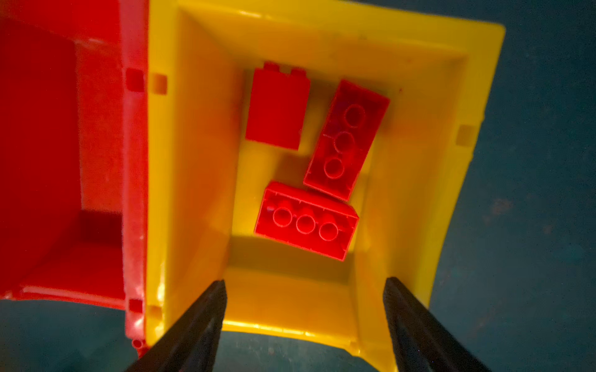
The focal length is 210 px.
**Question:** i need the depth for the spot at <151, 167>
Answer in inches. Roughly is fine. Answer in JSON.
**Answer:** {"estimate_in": 3}

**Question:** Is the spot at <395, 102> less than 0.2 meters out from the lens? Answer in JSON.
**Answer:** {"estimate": true}

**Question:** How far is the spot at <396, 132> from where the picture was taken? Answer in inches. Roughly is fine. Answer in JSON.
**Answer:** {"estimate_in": 5}

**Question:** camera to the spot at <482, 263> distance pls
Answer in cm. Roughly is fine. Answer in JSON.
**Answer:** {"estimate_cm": 17}

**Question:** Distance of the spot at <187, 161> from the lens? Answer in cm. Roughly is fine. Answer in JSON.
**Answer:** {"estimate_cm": 9}

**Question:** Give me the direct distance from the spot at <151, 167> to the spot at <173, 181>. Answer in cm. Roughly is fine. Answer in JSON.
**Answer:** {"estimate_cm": 1}

